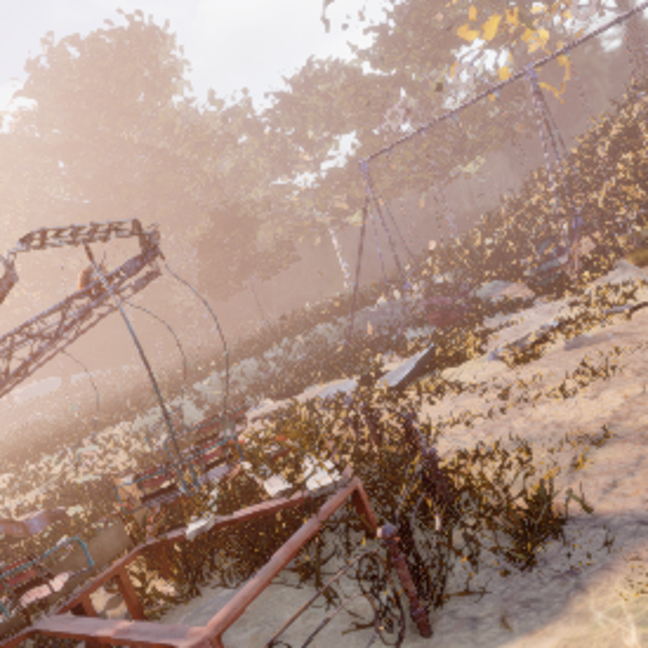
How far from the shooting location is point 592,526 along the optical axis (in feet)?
21.2

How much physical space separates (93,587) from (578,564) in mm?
4699

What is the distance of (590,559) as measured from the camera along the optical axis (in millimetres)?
5841

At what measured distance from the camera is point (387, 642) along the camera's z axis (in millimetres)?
6061

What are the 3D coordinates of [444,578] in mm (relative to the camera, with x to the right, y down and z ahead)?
(988, 2179, 6344)

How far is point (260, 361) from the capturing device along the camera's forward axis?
31.9 meters

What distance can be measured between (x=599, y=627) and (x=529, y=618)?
0.61 metres

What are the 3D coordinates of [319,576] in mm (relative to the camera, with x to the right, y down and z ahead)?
(-59, 2499, 7191)

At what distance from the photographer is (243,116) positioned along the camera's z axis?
66.6 m

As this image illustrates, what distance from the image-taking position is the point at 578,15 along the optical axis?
23007 mm

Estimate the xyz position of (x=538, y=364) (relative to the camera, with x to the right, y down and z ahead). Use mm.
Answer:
(3867, 919, 15152)

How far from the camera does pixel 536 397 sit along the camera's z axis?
11151mm

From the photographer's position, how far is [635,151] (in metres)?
32.6

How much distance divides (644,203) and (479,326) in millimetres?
8396

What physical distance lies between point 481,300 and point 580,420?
65.2 ft

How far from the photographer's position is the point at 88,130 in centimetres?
6510
